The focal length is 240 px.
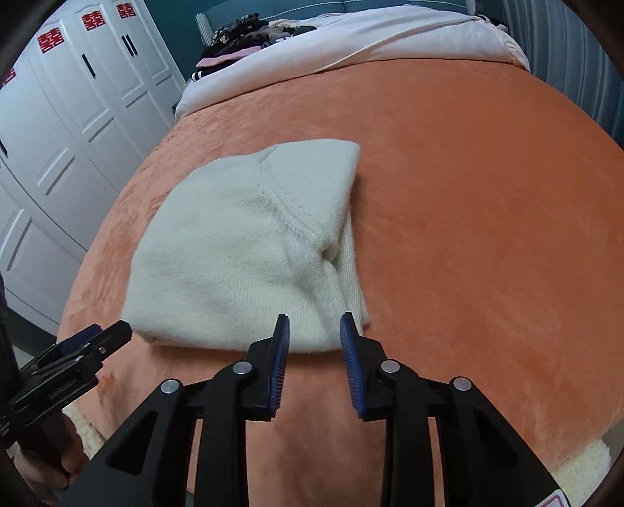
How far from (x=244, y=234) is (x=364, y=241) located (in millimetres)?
110

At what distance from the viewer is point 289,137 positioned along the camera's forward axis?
1.339 ft

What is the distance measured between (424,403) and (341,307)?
9.9 centimetres

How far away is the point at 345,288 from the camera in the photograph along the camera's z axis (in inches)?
6.64

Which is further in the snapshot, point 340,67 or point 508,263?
point 340,67

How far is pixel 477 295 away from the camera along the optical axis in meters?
0.170

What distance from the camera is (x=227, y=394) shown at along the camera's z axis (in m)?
0.064

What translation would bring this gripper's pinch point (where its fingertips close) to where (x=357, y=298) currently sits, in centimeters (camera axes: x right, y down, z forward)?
(3.0, -1.1, 4.2)

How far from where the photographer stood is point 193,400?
6.5cm

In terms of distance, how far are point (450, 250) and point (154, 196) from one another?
546 millimetres

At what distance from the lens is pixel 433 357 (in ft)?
0.517

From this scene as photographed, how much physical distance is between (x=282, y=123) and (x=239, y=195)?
13.20 inches

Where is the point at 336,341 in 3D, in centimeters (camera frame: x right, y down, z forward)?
(1.5, 5.1, 15.3)

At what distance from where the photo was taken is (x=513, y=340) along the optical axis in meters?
0.141

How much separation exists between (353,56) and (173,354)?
3.200 feet

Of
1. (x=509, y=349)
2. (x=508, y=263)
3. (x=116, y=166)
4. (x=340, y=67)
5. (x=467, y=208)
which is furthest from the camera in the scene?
(x=116, y=166)

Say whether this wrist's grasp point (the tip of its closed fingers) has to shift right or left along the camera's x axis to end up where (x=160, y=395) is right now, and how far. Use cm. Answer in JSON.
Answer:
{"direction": "left", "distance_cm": 5.1}

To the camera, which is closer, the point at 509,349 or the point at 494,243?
the point at 509,349

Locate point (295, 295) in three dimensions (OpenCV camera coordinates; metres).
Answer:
(-0.013, 0.023, 0.170)

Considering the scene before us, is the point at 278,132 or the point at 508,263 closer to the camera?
the point at 508,263

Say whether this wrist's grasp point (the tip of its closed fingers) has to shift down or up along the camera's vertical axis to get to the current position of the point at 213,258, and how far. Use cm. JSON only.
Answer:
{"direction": "up", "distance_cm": 4.0}

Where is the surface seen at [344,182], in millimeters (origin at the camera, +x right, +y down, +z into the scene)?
(27, -70, 202)

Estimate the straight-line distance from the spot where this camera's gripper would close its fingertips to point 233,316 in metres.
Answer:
0.073

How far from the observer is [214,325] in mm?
171

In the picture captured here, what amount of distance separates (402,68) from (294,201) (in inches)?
29.53

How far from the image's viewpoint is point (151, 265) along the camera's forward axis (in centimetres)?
18.9

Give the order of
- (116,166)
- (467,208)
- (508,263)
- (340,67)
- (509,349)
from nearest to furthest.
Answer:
(509,349) < (508,263) < (467,208) < (340,67) < (116,166)
